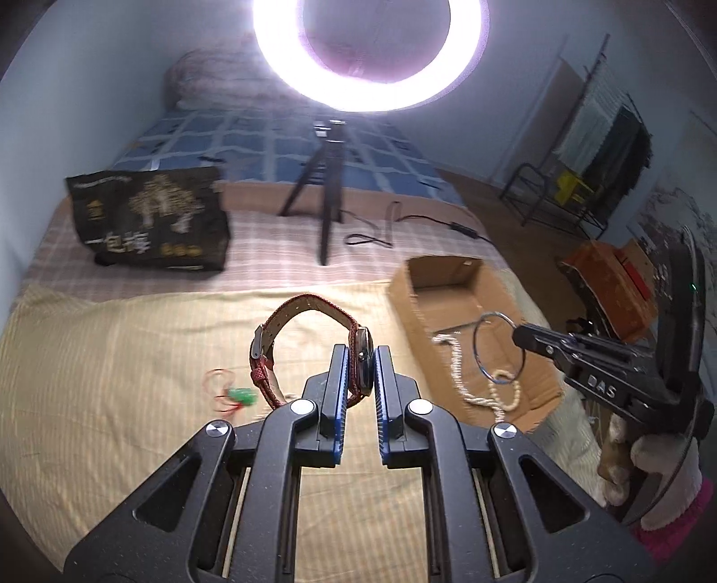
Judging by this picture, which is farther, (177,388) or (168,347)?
(168,347)

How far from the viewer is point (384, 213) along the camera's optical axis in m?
0.540

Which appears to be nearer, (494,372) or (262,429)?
(262,429)

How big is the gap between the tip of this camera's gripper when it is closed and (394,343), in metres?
0.221

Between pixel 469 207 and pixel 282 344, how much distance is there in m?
1.564

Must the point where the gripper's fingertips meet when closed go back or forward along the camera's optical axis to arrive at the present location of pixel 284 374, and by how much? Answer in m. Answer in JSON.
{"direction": "forward", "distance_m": 0.146}

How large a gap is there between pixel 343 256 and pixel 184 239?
0.773 ft

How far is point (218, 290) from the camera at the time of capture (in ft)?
1.051

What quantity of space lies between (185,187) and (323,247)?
217mm

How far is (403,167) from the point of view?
0.797 m

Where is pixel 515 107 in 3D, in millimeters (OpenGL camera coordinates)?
(1152, 1288, -1493)

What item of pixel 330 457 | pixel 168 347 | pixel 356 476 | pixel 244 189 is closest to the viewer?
pixel 330 457

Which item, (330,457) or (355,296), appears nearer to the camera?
(330,457)

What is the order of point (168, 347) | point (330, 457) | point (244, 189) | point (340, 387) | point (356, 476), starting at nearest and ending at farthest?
point (330, 457), point (340, 387), point (356, 476), point (168, 347), point (244, 189)

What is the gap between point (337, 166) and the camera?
34.8cm

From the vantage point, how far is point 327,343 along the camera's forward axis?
0.317 meters

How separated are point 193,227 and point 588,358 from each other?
38.6cm

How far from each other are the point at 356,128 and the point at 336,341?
919 millimetres

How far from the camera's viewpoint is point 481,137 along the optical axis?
5.548ft

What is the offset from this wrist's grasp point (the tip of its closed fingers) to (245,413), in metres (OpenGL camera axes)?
(-0.112, -0.095, -0.105)

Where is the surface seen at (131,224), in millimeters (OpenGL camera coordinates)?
(-279, 72, -249)

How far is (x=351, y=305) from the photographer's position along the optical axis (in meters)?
0.361

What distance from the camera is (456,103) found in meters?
1.461

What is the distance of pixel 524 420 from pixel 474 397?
82mm

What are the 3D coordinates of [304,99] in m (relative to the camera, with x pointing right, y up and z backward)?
(-0.210, 0.701, -0.879)

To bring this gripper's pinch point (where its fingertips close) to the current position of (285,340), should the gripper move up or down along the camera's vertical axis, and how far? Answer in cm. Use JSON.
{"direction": "down", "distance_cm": 3.1}

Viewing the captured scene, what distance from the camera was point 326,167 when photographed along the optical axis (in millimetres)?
347
